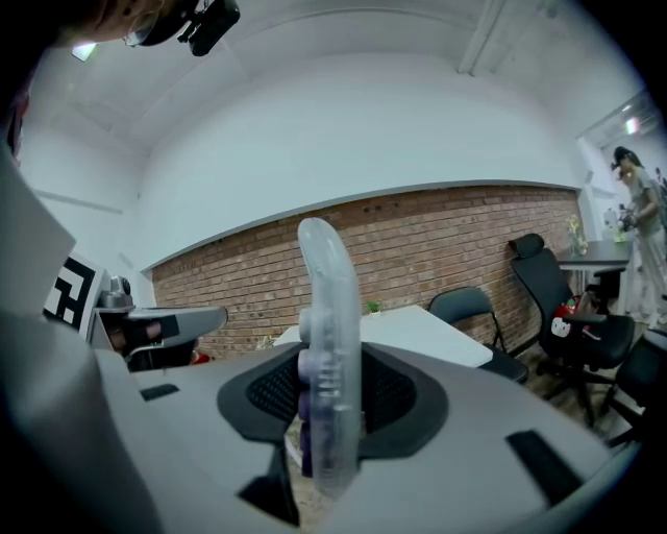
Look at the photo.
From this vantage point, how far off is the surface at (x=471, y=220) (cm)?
82.2 cm
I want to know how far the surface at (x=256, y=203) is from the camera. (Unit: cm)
83.6 cm
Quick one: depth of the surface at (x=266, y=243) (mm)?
979 mm
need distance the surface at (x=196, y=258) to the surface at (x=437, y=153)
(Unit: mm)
1885 mm
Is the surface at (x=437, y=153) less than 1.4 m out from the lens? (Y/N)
Y
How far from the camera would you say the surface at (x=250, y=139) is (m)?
0.842 m
